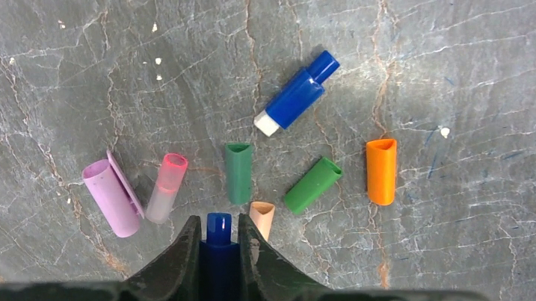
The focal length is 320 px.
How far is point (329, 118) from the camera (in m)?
0.15
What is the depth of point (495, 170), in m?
0.15
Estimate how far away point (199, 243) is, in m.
0.11
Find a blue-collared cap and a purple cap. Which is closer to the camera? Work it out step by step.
Blue-collared cap: pixel (303, 90), depth ≈ 13.0 cm
Purple cap: pixel (105, 179), depth ≈ 15.6 cm
Comparison: 13.0 < 15.6
Closer: blue-collared cap
